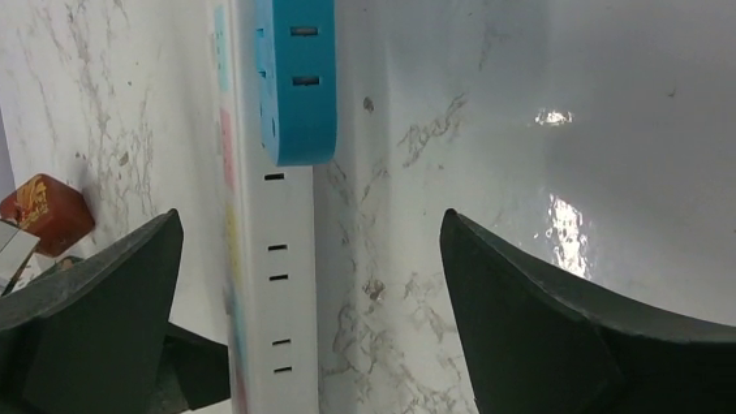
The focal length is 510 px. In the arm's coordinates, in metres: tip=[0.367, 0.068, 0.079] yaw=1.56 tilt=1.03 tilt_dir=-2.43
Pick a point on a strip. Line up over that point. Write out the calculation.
Strip: pixel (274, 285)
Spot straight below the gripper: (444, 187)
Error right in the picture ≈ -0.050 m
Error up in the picture ≈ -0.043 m
Picture right, in the arm's axes = (cos(yaw), sin(yaw)) = (cos(1.56), sin(1.56)) = (0.011, 1.000)
Picture up, in the arm's axes = (-sin(yaw), cos(yaw)) = (-1.000, 0.011)
Move = error right × picture right + error up × picture up = -0.050 × (0.011, 1.000) + (-0.043) × (-1.000, 0.011) = (0.042, -0.050) m
Target = tip + move = (0.367, 0.068) + (0.042, -0.050) = (0.409, 0.018) m
Distance to move = √(0.042² + (-0.050)²) = 0.065 m
Lined up already (within 0.02 m)? 0.065 ≥ 0.02, so no
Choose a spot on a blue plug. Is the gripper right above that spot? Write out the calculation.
Blue plug: pixel (295, 51)
Spot straight below the gripper: (444, 187)
Error right in the picture ≈ 0.003 m
Error up in the picture ≈ 0.049 m
Picture right, in the arm's axes = (cos(yaw), sin(yaw)) = (cos(1.56), sin(1.56)) = (0.011, 1.000)
Picture up, in the arm's axes = (-sin(yaw), cos(yaw)) = (-1.000, 0.011)
Move = error right × picture right + error up × picture up = 0.003 × (0.011, 1.000) + 0.049 × (-1.000, 0.011) = (-0.049, 0.004) m
Target = tip + move = (0.367, 0.068) + (-0.049, 0.004) = (0.318, 0.072) m
Distance to move = √((-0.049)² + 0.004²) = 0.049 m
Lined up (within 0.02 m)? 0.049 ≥ 0.02, so no
